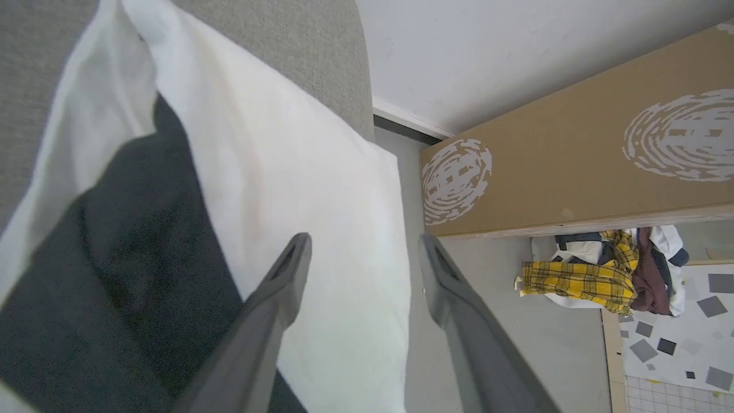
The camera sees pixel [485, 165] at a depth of 621 mm.
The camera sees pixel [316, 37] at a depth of 218 mm.
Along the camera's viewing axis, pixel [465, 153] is 664 mm out.
